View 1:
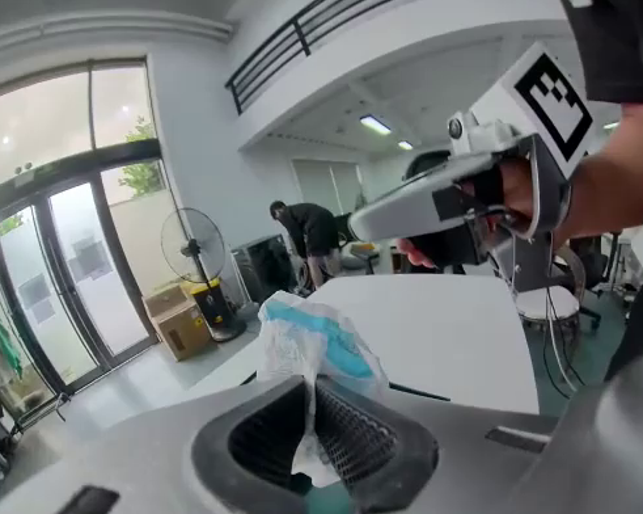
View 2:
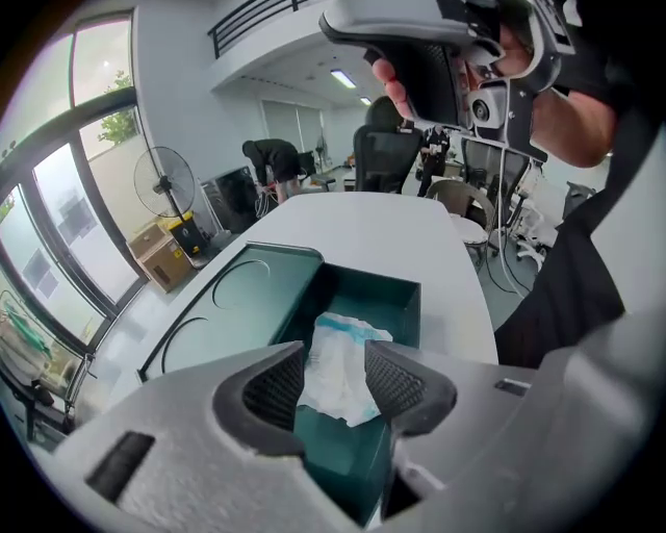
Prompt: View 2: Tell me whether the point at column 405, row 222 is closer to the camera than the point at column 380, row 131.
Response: yes

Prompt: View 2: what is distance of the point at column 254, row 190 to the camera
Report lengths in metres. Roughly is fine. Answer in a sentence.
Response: The point at column 254, row 190 sits about 2.2 metres away.

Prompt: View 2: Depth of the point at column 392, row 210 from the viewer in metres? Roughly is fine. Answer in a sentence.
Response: That's 0.4 metres.

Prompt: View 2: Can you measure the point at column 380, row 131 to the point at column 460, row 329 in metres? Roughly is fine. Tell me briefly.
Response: About 0.8 metres.

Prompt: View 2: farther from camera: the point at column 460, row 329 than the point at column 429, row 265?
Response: no

